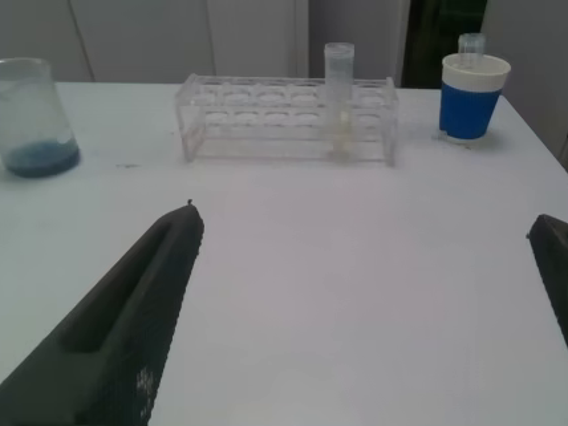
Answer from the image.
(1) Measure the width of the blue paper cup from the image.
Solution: 6.4 cm
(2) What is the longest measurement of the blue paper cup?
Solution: 9.0 cm
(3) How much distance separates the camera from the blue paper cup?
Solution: 48.5 cm
